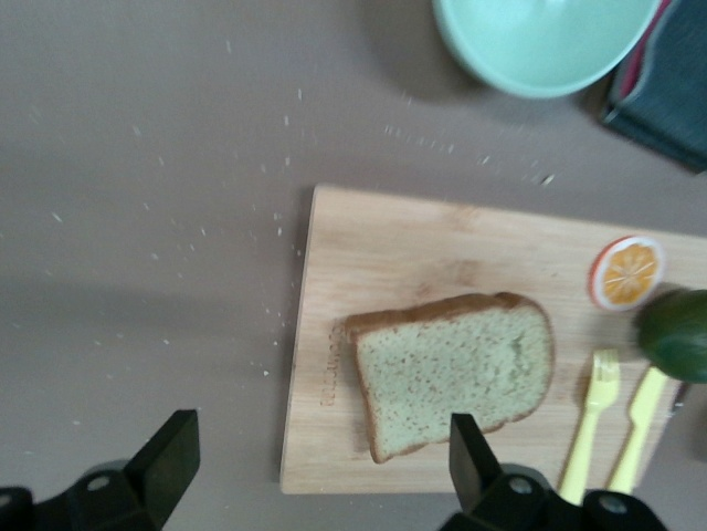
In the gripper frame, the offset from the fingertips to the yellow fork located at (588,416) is 201 millimetres to the right, 82 millimetres down and 171 millimetres forward.
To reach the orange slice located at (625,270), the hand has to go right.
